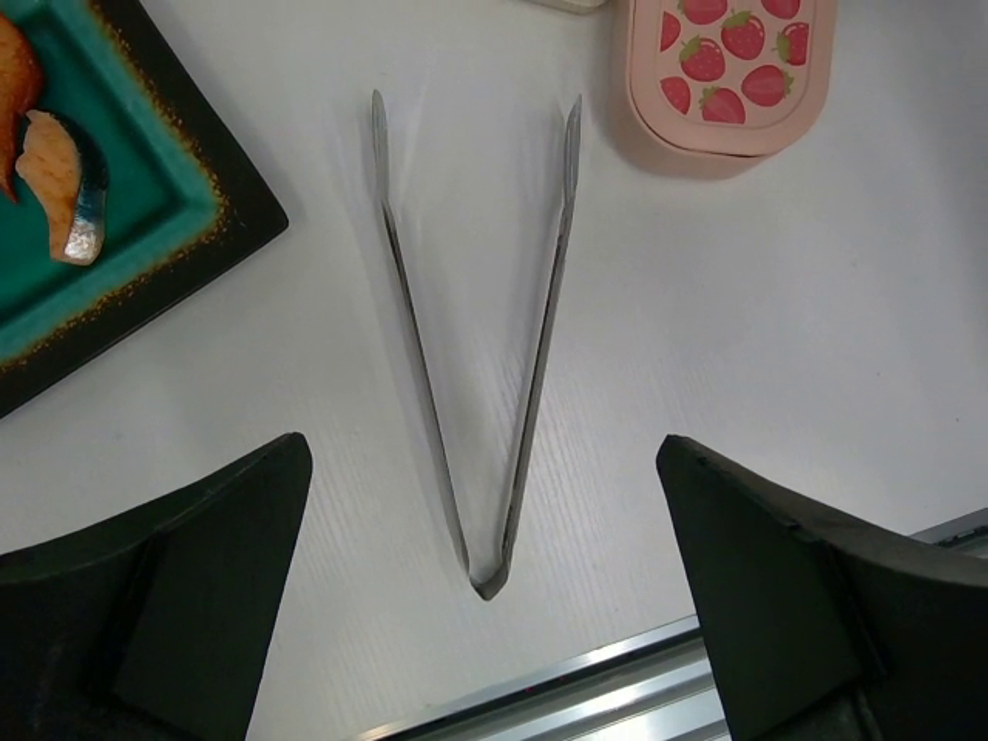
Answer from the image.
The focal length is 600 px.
The side of the gripper that the food at <59, 165> is on is the left.
The side of the gripper that the pink lunch box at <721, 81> is on is the right.
